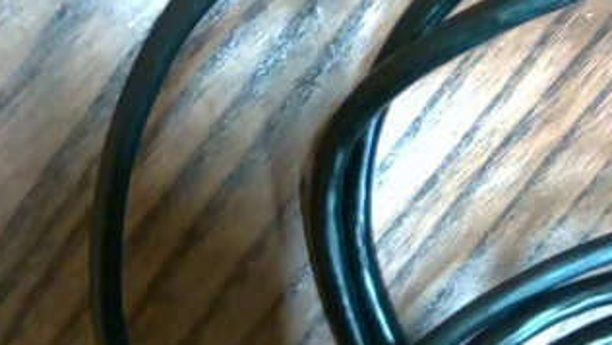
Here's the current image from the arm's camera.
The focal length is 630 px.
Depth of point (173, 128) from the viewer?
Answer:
4 in
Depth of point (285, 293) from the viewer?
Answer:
4 in
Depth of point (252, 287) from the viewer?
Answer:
4 in
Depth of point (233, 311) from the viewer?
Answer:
4 in
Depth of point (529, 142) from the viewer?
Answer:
4 in
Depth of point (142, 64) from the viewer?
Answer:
4 in
